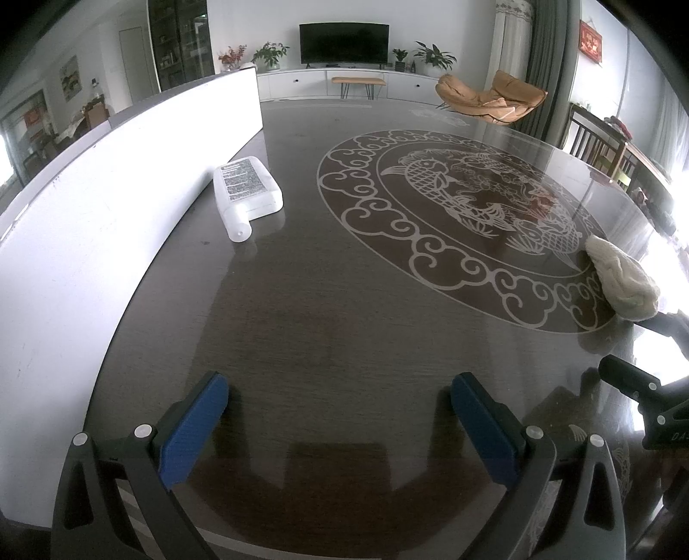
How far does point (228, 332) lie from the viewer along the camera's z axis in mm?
135

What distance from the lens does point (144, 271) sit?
0.521ft

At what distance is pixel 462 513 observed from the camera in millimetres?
80

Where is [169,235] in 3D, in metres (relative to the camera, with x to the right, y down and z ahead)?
(-0.141, -0.054, 0.185)

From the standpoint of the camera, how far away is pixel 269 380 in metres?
0.12

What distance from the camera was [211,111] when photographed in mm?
192

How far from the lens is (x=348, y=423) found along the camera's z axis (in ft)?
0.36

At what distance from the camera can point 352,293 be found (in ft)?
0.49

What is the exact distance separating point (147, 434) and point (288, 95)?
3.00 metres

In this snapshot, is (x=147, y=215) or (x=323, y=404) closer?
(x=323, y=404)

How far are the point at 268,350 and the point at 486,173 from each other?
29.5 cm

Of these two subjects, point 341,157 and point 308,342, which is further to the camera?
point 341,157

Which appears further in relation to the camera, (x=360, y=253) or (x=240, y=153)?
(x=240, y=153)

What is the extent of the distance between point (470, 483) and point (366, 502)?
48 millimetres

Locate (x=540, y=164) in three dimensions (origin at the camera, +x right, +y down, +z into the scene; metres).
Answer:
(0.337, -0.226, 0.304)

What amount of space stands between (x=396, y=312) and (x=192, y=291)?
0.12 meters

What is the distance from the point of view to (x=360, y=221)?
0.613 ft

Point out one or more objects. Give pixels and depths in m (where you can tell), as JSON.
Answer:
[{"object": "long white board", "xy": [108, 194]}, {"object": "white bottle", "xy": [248, 189], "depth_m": 0.180}, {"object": "table", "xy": [345, 310], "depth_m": 0.143}]
